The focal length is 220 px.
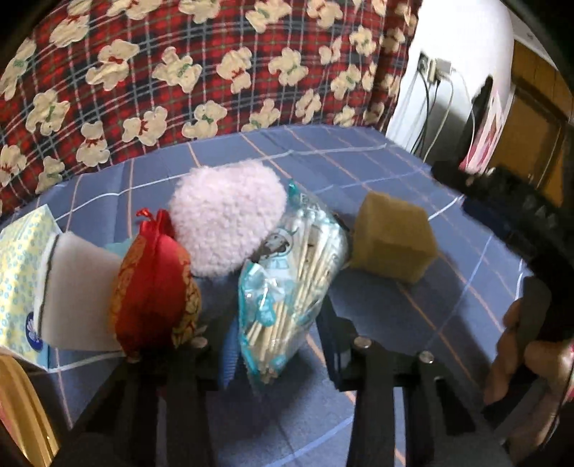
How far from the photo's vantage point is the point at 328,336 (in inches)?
3.36

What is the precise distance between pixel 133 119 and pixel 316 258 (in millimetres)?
320

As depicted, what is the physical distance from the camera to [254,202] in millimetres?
111

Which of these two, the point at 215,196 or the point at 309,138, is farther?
the point at 309,138

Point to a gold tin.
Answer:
[14,402]

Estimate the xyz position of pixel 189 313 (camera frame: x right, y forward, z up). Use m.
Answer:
(-0.041, 0.089, -0.030)

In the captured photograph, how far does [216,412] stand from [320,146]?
0.370 m

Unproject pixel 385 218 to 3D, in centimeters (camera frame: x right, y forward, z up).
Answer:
(7.9, 15.2, 2.0)

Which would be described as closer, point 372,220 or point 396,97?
point 372,220

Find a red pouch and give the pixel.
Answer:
(154, 287)

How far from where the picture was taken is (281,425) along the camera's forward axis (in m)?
0.090

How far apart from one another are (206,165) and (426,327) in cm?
29.3

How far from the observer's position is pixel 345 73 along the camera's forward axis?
0.339 metres

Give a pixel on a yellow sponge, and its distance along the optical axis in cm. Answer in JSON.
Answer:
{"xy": [391, 241], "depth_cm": 13.9}

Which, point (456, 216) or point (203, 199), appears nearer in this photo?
point (203, 199)

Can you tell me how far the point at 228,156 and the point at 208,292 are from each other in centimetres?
20.6

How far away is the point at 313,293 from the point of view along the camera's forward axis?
0.360 feet

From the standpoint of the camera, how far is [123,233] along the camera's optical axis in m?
0.164

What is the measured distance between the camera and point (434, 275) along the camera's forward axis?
0.175 meters

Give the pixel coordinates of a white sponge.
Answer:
(79, 287)

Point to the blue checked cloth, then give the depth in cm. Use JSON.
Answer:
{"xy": [359, 169], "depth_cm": 29.8}

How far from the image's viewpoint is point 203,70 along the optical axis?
9.12 inches

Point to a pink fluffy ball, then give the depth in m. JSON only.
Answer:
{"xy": [226, 223], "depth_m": 0.107}
